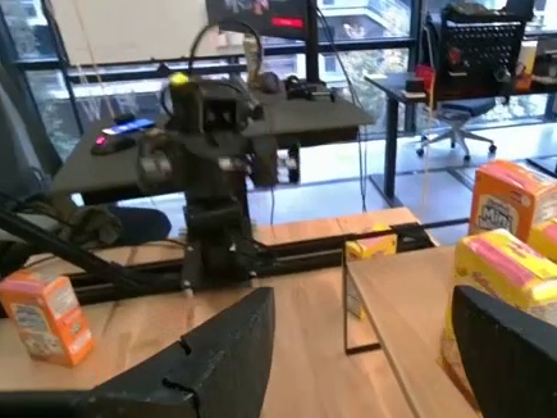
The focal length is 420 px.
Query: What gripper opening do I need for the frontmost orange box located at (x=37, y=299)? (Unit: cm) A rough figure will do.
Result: Around 9 cm across.
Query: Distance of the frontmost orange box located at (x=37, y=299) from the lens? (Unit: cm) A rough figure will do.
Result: 50 cm or so.
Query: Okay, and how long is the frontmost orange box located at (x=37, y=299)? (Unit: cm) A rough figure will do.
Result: That's around 14 cm.
